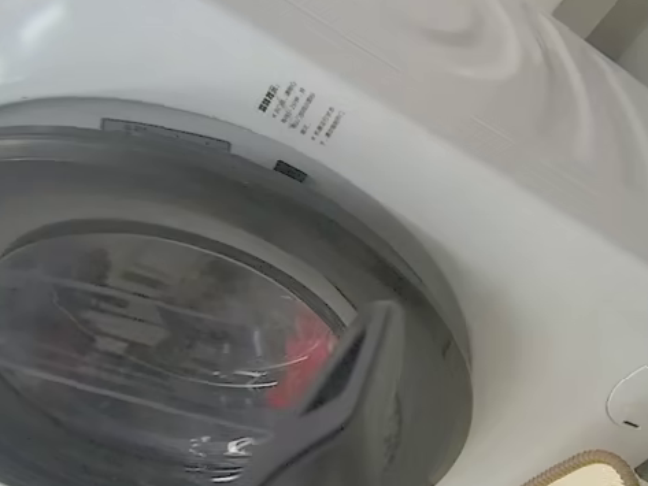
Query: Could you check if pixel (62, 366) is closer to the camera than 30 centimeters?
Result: No.
